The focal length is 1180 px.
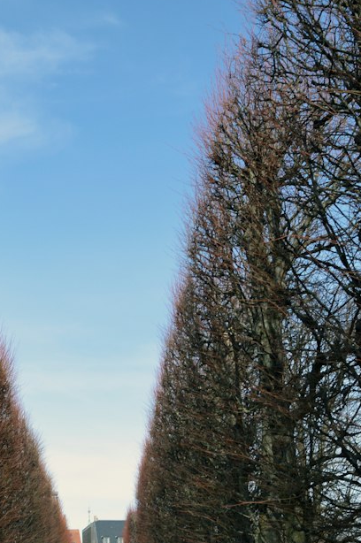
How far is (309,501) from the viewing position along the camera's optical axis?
1427 cm

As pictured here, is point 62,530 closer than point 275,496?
No

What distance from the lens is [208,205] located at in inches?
807

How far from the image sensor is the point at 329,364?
13.1m

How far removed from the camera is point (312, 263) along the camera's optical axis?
1418cm

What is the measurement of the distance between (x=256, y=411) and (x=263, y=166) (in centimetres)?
390

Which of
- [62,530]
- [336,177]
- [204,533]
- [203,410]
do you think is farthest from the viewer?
[62,530]

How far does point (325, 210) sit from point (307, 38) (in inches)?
77.2

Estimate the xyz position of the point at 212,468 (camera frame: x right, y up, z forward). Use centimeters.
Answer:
(59, -363, 2203)

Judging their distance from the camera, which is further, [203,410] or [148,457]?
[148,457]

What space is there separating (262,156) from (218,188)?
419cm

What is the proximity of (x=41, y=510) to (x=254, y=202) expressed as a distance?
39.3 meters

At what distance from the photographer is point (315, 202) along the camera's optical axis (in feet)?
43.3

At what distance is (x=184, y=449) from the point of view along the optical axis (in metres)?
27.5

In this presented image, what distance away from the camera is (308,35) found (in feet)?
41.7

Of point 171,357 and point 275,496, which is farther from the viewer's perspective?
point 171,357

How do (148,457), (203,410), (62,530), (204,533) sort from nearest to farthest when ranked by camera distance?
(203,410)
(204,533)
(148,457)
(62,530)

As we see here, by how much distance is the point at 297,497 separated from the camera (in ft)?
46.5

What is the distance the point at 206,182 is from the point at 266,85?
3774mm

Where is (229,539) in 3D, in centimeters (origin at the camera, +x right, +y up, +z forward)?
(91, -504, 2257)

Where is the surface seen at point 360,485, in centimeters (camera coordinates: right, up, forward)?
(189, -226, 1274)

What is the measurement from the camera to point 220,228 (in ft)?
60.7

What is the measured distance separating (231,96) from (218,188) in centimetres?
179
